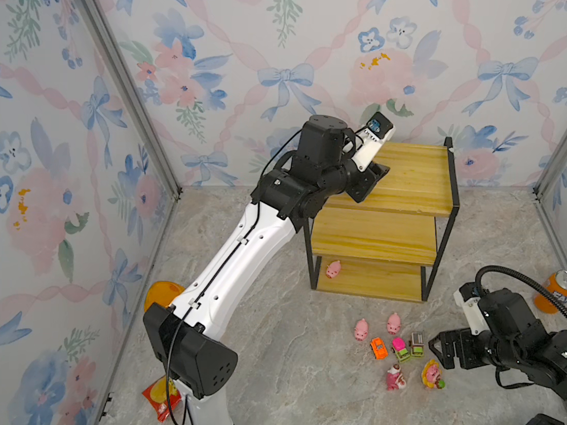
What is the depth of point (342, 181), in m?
0.610
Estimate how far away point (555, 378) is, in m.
0.516
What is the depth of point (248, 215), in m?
0.510
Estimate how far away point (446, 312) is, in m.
0.962
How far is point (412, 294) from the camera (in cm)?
97.9
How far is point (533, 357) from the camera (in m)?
0.544
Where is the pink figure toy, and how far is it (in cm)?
(395, 381), 81.7 cm
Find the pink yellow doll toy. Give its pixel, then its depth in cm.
(432, 374), 81.7 cm
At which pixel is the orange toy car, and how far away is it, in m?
(379, 351), 0.877 m
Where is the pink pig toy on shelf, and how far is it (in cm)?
(332, 271), 99.7 cm
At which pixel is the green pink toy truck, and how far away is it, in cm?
(398, 344), 87.8 cm
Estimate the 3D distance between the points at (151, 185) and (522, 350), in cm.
105.7
